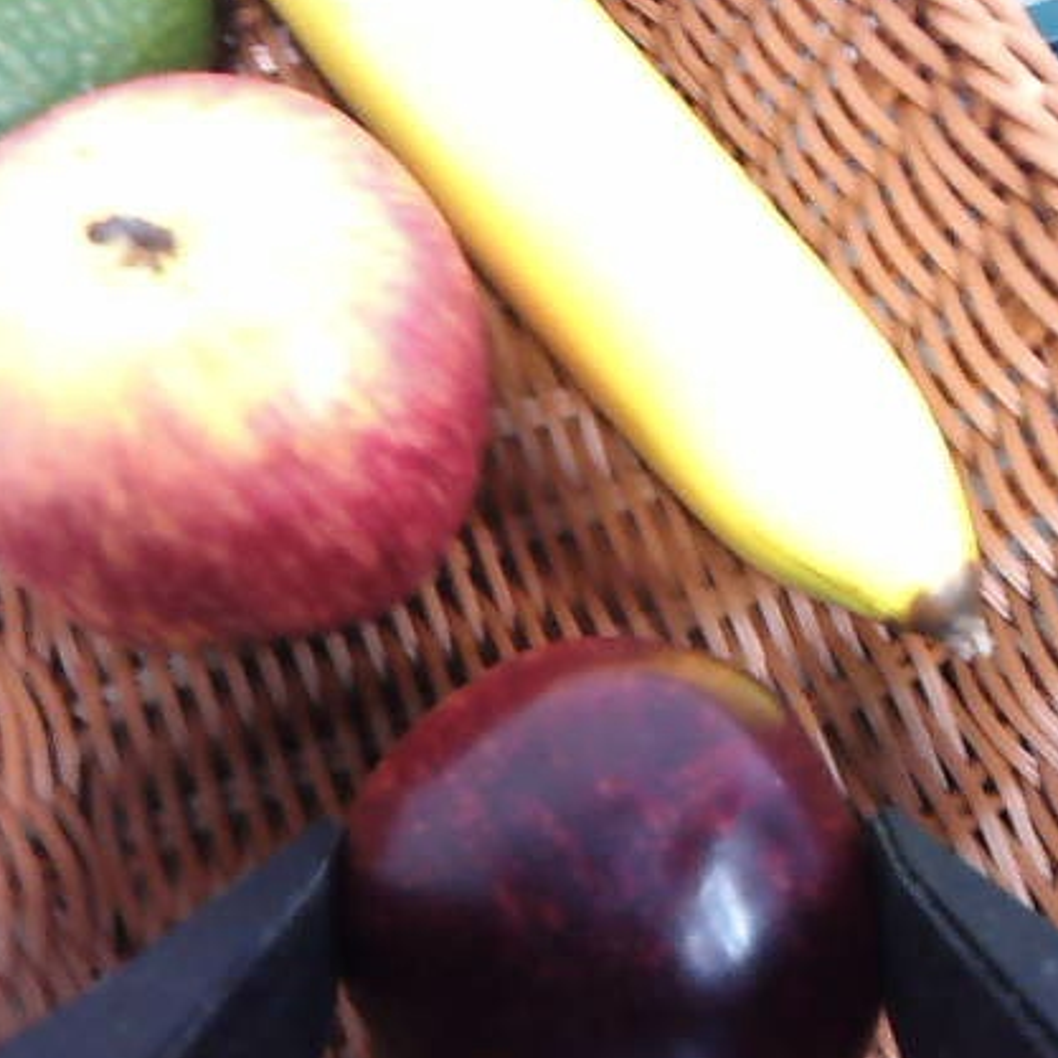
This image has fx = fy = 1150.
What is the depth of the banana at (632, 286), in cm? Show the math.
True span ≈ 3.7 cm
Endpoints: (556, 352), (753, 183)
Span in the image = sqrt((753 - 556)^2 + (352 - 183)^2) = 260 px
Distance = focal length * true span / span in the image = 1150 * 3.7 / 260 = 16.4 cm
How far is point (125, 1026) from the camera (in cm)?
8.3
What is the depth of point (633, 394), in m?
0.160
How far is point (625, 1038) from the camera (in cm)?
9.6
